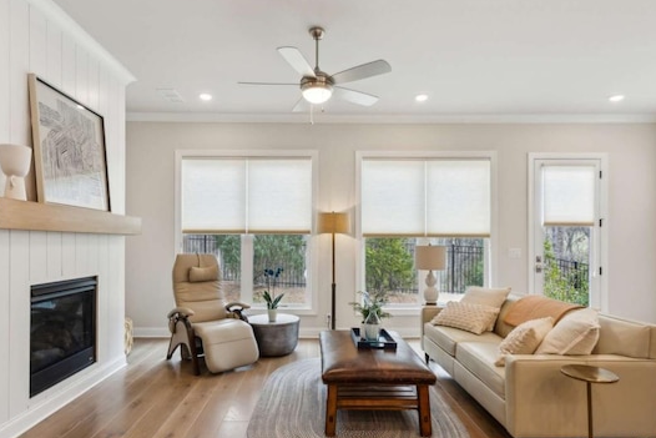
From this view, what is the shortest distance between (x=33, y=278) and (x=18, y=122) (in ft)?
3.49

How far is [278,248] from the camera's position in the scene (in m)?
5.11

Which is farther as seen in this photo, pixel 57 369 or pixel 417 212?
pixel 417 212

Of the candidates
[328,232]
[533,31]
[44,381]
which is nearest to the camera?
[44,381]

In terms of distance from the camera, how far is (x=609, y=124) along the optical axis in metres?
5.34

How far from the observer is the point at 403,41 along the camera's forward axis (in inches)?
132

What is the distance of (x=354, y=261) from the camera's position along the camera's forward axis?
5.07m

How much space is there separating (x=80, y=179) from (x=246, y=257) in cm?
231

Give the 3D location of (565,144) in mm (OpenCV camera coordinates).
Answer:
(3142, -980, 5310)

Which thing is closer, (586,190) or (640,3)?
(640,3)

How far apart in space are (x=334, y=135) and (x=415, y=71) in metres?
1.52

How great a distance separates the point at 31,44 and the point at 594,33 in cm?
425

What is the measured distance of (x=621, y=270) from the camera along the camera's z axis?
5.20 metres

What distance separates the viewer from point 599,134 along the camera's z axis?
17.5 feet

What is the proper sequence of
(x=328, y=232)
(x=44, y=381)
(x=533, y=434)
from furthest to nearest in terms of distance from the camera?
(x=328, y=232), (x=44, y=381), (x=533, y=434)

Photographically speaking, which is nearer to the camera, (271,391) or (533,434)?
(533,434)

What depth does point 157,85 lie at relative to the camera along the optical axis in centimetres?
417

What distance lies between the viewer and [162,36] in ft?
10.5

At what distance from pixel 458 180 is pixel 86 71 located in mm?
4330

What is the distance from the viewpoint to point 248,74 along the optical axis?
12.8 ft

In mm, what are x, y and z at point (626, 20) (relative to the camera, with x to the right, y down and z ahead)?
(2242, -1485, 3081)

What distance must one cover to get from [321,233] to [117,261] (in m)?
2.40

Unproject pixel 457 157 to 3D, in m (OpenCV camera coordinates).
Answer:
(1.70, -0.80, 5.23)
